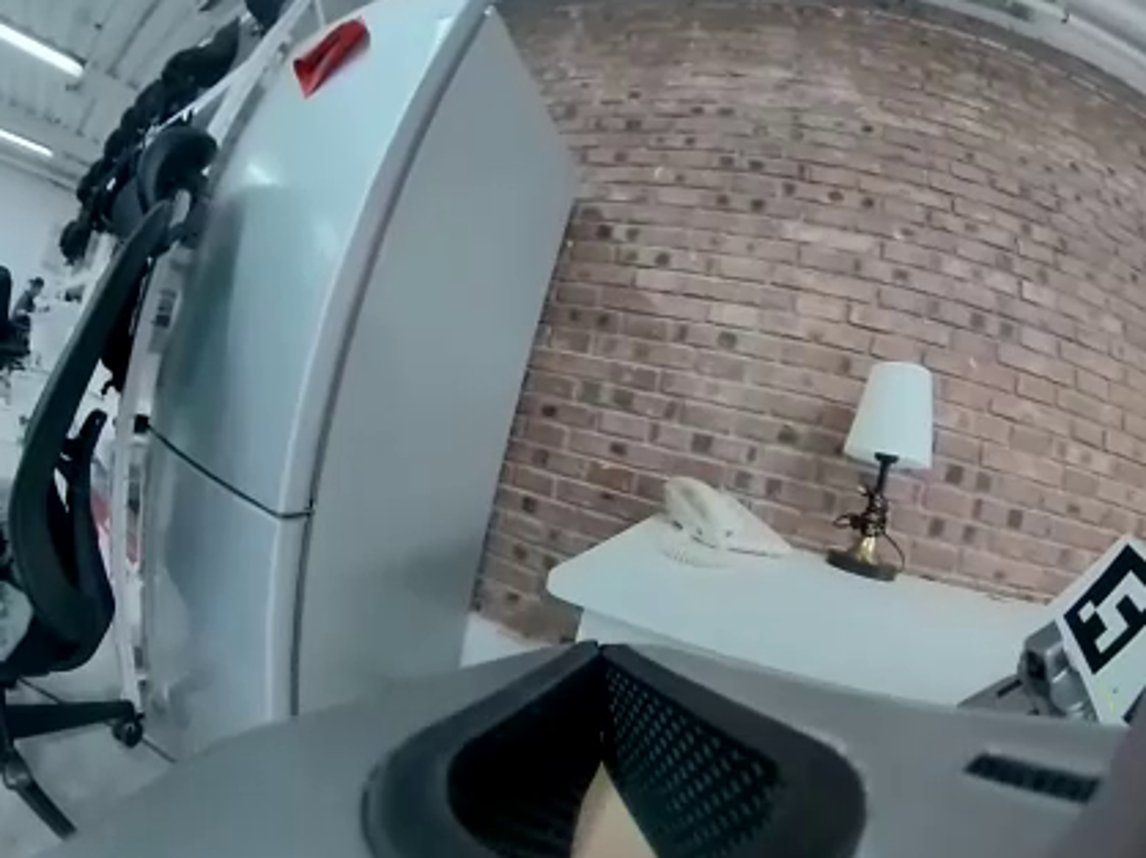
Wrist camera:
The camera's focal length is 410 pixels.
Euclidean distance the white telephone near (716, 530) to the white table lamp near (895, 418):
14.6 in.
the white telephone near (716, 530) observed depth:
23.1 in.
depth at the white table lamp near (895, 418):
23.8 in.
